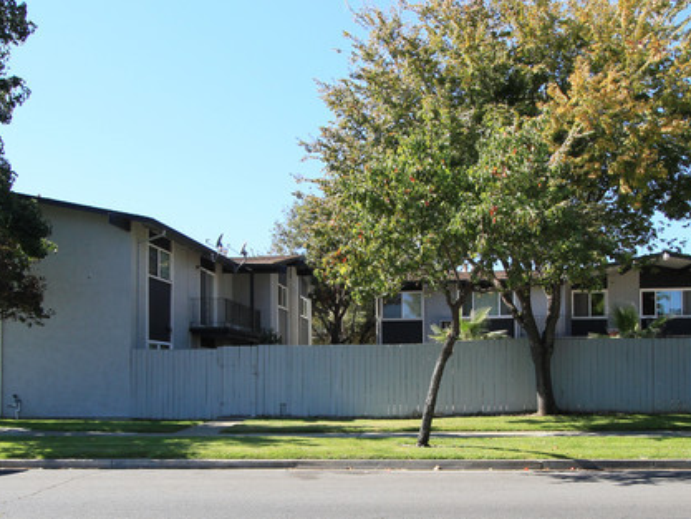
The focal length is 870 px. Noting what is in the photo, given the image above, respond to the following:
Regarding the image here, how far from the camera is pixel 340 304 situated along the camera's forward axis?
150 feet

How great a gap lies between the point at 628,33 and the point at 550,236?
6.87 meters

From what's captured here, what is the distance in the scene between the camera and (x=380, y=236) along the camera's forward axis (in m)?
13.9

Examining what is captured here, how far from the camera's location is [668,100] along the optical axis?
1781 cm

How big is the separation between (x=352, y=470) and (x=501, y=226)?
428 centimetres

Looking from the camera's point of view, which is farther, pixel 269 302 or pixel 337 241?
pixel 269 302

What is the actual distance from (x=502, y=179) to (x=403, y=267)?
2.08 meters

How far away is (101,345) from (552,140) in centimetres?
1305

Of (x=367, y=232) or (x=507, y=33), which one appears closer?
(x=367, y=232)

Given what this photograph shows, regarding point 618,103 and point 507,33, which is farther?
point 507,33

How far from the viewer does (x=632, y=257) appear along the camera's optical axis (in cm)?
1954

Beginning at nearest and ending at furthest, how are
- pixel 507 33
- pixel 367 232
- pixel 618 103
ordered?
pixel 367 232, pixel 618 103, pixel 507 33

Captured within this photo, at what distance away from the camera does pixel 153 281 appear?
83.0 feet

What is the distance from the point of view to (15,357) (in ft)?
78.6

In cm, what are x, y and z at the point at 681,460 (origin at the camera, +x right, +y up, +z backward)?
(494, -295, -1323)

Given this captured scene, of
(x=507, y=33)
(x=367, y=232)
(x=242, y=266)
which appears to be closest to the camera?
(x=367, y=232)

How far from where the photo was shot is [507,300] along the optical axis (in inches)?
835

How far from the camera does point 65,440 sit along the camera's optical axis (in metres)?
16.1

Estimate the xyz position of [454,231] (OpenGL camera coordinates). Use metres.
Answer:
(1.64, 0.42, -13.28)

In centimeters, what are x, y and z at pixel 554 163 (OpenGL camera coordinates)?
(344, 159, -1468)

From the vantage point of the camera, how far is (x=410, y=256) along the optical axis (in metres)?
14.1

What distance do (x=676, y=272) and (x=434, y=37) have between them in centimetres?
2089

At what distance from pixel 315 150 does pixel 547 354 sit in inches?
381
